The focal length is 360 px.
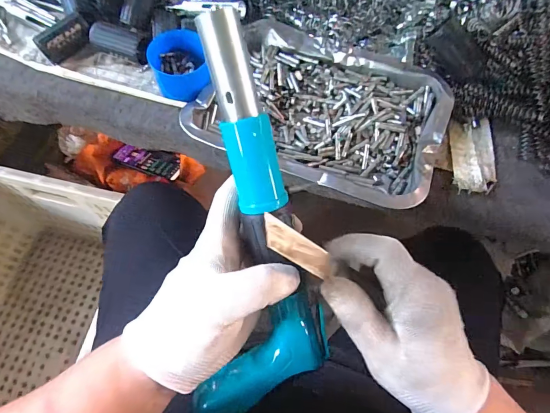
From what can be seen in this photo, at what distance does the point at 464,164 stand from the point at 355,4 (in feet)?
0.76

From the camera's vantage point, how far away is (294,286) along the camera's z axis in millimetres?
228

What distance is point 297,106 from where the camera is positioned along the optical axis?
1.363 feet

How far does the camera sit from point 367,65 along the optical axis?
0.42 metres

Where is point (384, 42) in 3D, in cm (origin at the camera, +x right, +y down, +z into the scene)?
(13.1, -19.6, 43.8)

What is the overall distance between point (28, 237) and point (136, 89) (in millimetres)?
805

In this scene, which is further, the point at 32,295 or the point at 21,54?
the point at 32,295

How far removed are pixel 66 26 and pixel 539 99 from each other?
531 millimetres

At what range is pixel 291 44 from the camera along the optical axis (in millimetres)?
433

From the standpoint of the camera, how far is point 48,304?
2.985 ft

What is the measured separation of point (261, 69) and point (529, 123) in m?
0.29

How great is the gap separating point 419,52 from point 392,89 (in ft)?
0.17

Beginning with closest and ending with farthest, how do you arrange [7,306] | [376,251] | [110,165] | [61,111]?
[376,251]
[61,111]
[110,165]
[7,306]

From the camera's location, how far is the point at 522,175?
39.3 centimetres

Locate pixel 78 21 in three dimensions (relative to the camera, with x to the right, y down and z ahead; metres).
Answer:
(-0.237, -0.222, 0.437)

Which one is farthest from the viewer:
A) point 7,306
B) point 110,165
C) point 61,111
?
point 7,306

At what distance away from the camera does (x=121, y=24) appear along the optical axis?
1.472ft

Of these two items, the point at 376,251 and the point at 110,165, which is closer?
the point at 376,251

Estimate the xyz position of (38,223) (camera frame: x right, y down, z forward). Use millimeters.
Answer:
(-662, 49, 1010)

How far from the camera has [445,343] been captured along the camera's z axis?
21.2 cm

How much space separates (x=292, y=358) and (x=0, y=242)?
3.155ft

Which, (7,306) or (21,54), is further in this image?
(7,306)

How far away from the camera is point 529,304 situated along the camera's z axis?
0.84 m
